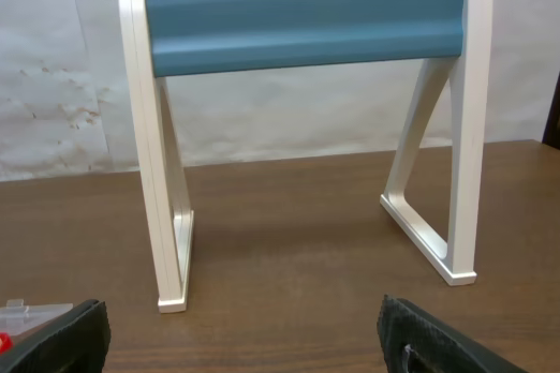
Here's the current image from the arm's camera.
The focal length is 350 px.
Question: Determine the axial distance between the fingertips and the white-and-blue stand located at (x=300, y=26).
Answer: 250mm

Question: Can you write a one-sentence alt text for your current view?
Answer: A stand with pale legs and a blue panel sits on a brown wood-look surface in front of a wrinkled whitish backdrop.

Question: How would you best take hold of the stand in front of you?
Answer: Grip one upright leg gently.

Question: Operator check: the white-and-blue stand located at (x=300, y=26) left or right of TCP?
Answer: Right

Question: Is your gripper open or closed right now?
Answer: My gripper is open, with its two dark fingers spread wide apart.

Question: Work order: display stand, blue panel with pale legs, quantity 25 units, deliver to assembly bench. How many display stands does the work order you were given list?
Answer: The work order lists 25 units.

